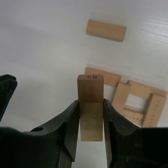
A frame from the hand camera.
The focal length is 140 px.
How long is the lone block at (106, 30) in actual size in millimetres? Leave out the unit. 76
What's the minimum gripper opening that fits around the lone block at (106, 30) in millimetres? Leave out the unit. 27
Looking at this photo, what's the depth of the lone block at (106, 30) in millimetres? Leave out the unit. 262
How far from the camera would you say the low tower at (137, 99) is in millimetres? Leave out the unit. 287
